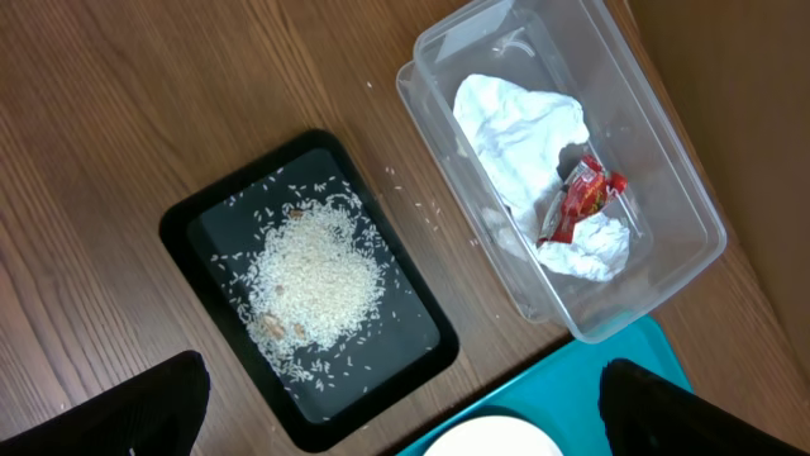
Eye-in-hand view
From where the picture was taken, the black tray seen at <406, 350> is about 0.440 meters away.
Physically, the black tray seen at <406, 350> is about 0.288 meters in length.
The black tray seen at <406, 350> is approximately 0.199 meters in width.
